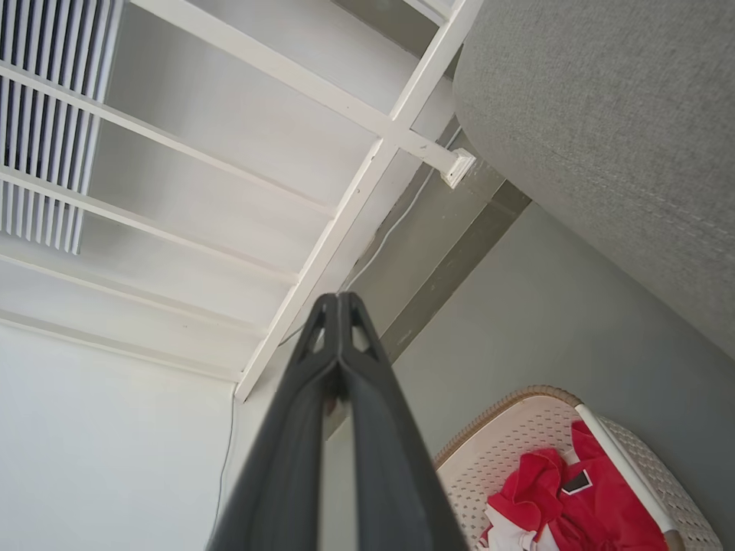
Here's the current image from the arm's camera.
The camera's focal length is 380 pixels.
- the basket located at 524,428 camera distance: 0.455 m
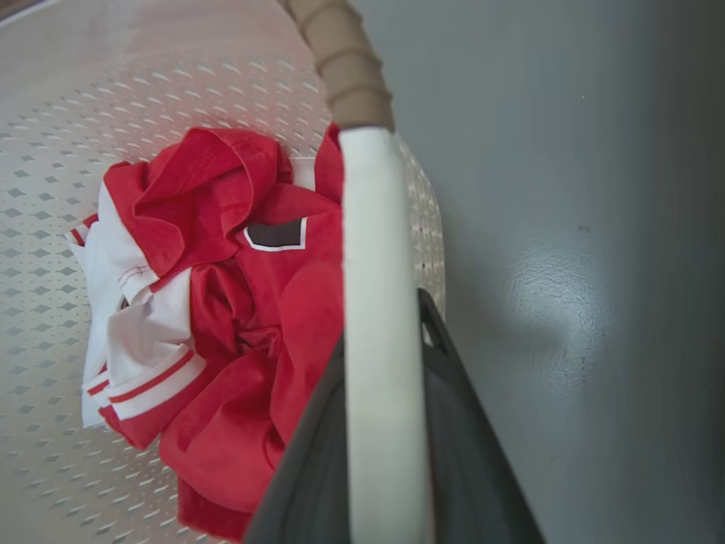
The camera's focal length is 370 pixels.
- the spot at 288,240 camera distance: 0.190 m
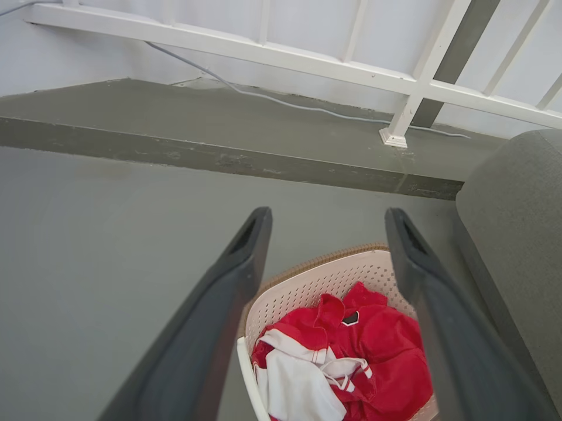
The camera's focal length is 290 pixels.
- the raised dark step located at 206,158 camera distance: 0.681 m
